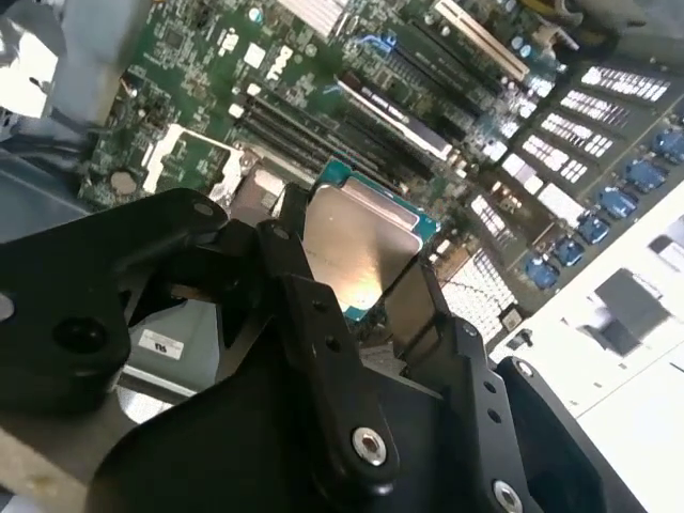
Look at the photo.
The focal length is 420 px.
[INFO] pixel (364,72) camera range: 32.0 centimetres
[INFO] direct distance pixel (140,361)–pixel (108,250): 24.1 centimetres
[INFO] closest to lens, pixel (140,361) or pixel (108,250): pixel (108,250)
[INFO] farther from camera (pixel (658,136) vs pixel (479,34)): pixel (479,34)
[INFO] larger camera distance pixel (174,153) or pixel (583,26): pixel (174,153)
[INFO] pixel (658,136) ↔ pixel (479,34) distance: 13.6 centimetres
